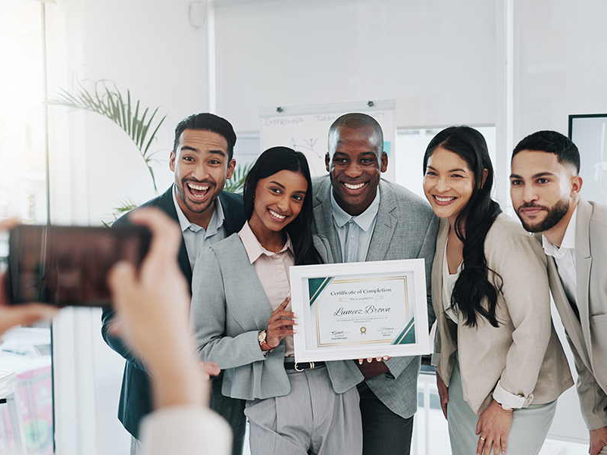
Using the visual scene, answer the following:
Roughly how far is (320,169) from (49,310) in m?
3.41

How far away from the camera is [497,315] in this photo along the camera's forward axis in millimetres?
2003

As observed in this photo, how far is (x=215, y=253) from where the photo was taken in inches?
80.2

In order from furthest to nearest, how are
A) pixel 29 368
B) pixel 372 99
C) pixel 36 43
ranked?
pixel 372 99, pixel 29 368, pixel 36 43

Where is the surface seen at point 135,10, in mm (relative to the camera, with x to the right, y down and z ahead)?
(-1138, -1473, 3824)

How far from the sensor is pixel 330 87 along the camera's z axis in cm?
427

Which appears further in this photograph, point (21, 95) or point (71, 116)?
point (71, 116)

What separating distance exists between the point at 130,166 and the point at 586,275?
2.87 meters

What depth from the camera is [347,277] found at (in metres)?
2.03

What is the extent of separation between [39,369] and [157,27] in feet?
8.09

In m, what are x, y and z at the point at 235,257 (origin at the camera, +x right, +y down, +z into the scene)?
(-0.24, 0.11, 2.02)

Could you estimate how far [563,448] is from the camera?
10.8ft

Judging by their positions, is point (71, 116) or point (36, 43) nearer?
point (36, 43)

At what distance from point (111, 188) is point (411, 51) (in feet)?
7.41

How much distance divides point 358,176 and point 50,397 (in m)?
2.47

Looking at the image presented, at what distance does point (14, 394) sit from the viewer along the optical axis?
293 centimetres

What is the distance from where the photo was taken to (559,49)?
11.6 feet

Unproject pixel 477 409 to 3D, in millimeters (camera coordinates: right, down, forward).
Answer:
(638, 668, 2060)

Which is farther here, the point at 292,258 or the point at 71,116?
the point at 71,116

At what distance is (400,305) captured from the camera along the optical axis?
205 cm

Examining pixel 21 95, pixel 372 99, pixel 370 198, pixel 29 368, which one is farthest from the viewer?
pixel 372 99

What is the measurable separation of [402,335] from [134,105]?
2.62 meters

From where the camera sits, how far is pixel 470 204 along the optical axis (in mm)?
2068
